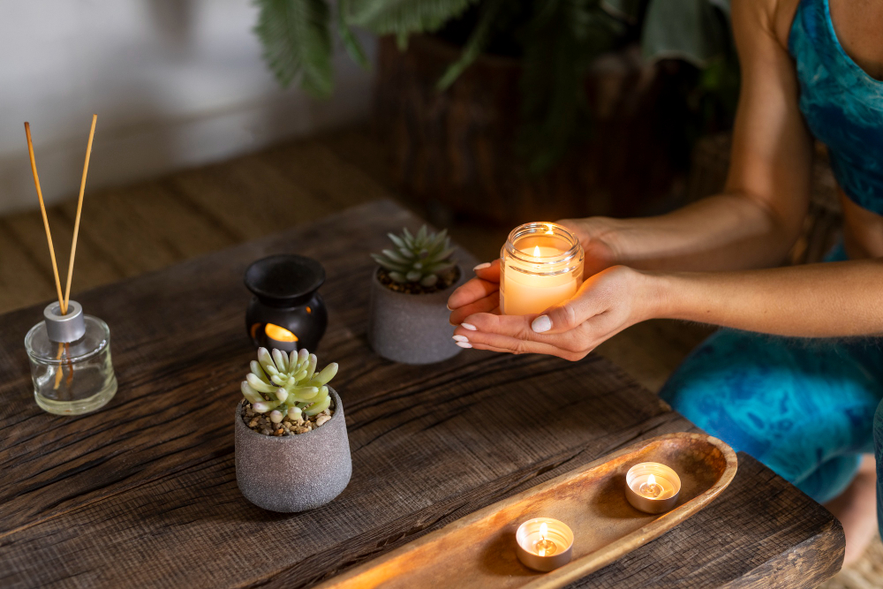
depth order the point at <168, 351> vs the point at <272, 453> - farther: point at <168, 351>
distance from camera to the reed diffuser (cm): 106
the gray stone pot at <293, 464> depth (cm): 96
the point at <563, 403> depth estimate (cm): 111
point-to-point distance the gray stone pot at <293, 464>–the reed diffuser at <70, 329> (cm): 23
